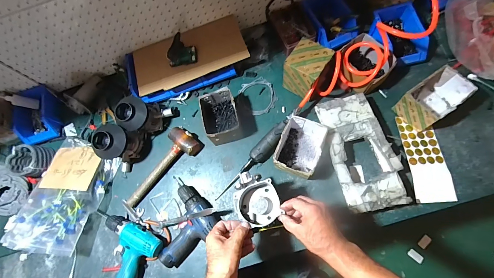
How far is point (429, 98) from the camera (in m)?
0.616
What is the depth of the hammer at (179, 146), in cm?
73.7
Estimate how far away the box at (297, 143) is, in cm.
68.2
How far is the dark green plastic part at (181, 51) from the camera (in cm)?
74.8
